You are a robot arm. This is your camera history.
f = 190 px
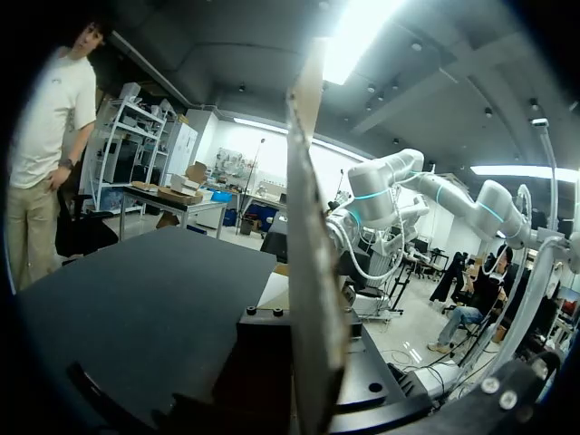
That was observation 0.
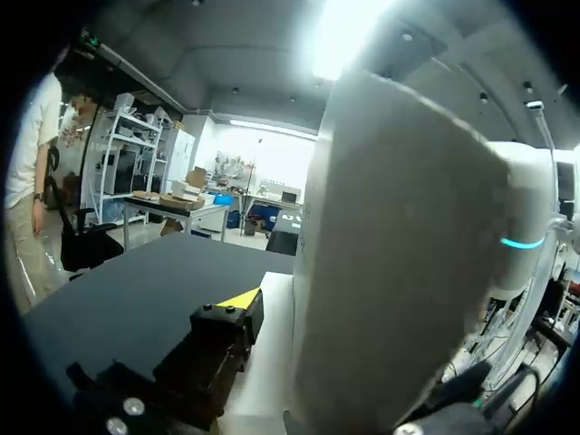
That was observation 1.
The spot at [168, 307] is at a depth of 0.28 m.
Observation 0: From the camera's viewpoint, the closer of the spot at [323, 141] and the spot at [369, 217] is the spot at [369, 217].
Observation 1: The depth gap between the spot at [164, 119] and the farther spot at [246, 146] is 2.05 m.
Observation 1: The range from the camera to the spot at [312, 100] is 3.65 m.
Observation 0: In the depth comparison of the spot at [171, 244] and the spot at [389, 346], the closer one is the spot at [171, 244].
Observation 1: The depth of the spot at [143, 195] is 1.26 m.
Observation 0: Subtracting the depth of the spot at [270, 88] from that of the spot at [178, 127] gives -0.67 m.
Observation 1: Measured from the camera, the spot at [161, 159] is 2.64 m away.
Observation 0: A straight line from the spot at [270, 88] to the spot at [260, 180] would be 2.27 m long.
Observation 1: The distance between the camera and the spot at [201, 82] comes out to 2.97 m.
